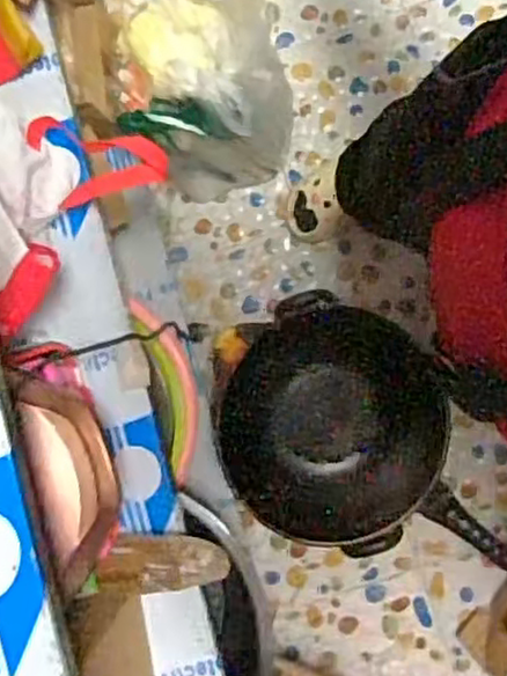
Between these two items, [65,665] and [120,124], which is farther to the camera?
[120,124]

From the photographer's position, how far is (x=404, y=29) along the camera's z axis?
4.108 ft

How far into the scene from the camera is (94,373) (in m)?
0.963

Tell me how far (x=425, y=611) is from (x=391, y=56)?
93.7 centimetres

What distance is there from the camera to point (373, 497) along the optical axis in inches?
45.36

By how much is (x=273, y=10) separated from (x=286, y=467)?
2.510 ft

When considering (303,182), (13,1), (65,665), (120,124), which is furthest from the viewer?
(303,182)

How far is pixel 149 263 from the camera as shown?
1.315 meters

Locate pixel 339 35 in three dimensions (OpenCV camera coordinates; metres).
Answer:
(0.151, -0.532, 1.268)

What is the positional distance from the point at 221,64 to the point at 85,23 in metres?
0.231

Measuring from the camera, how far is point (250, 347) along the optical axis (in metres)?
1.113

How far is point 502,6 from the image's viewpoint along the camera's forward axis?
3.977 ft

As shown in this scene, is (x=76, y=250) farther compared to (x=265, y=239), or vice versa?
(x=265, y=239)

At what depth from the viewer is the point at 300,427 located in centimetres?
114.3

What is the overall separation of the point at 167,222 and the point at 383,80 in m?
0.450

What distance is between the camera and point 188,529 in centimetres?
98.1

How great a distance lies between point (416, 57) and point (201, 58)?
1.402 feet

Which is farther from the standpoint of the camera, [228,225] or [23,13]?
[228,225]

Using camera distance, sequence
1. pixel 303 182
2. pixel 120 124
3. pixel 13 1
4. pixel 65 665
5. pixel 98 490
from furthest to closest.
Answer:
pixel 303 182 > pixel 120 124 > pixel 13 1 > pixel 98 490 > pixel 65 665

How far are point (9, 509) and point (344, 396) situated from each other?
62.6 centimetres

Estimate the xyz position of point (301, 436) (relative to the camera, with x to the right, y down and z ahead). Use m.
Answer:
(0.073, 0.137, 1.143)

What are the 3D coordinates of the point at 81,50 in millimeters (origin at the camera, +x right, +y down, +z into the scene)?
(-253, -425, 1097)

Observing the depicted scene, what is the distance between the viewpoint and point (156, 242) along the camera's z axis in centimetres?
131.7
